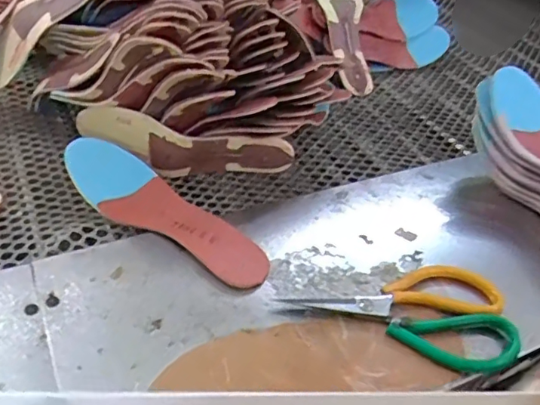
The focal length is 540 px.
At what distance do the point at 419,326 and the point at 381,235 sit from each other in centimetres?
11.0

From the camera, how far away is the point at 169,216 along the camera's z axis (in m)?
0.501

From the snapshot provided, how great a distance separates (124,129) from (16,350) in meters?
0.249

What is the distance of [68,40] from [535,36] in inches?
35.25

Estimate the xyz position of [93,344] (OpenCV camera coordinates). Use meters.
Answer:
(-0.132, 0.106, 0.400)

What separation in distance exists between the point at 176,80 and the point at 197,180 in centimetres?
13.8

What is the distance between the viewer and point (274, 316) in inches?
17.14

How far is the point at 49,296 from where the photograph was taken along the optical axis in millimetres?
427

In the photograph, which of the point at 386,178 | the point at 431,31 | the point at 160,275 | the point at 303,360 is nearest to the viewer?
the point at 303,360

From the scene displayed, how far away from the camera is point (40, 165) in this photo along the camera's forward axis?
1.929 feet

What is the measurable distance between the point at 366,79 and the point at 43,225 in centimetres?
48.7

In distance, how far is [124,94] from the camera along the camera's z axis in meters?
0.528

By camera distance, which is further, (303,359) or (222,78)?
(222,78)

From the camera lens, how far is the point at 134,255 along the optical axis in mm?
468

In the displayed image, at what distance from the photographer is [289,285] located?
0.459 meters

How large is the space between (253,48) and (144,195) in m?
0.193

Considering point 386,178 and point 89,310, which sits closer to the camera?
point 89,310

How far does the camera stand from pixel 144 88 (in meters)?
0.516

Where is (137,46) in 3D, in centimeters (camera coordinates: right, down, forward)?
(-11.2, -13.2, 45.4)

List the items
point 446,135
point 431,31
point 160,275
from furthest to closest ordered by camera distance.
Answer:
1. point 431,31
2. point 446,135
3. point 160,275

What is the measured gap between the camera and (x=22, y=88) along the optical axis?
703mm

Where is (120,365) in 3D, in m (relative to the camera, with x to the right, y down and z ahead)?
(-0.109, 0.119, 0.391)

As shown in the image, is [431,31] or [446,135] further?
[431,31]
